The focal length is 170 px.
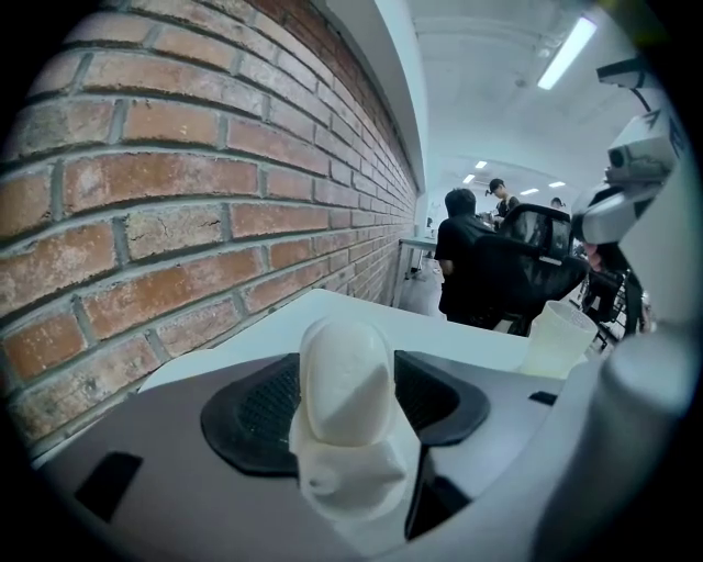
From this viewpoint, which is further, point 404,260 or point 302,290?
point 404,260

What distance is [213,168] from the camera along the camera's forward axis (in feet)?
0.446

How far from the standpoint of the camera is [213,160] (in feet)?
0.434

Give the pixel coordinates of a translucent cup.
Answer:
[560,338]

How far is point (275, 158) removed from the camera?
0.677 feet

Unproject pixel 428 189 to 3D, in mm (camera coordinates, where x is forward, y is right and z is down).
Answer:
(2471, 1301, -1484)

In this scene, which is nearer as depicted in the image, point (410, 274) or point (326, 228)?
point (326, 228)

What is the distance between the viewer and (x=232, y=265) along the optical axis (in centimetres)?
18.9

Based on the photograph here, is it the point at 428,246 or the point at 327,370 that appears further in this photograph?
the point at 428,246

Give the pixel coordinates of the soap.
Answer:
[343, 378]

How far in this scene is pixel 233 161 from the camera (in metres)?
0.154

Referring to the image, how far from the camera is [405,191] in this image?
131.5 cm

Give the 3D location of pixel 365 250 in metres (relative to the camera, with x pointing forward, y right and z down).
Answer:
(0.639, 0.052, -0.102)

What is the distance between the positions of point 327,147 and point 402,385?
0.420m

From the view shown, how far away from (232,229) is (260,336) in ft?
0.497

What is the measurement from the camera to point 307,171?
0.274 metres

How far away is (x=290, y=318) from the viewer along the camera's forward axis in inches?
10.30

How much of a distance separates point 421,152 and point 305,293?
1237 mm

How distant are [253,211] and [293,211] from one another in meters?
0.082
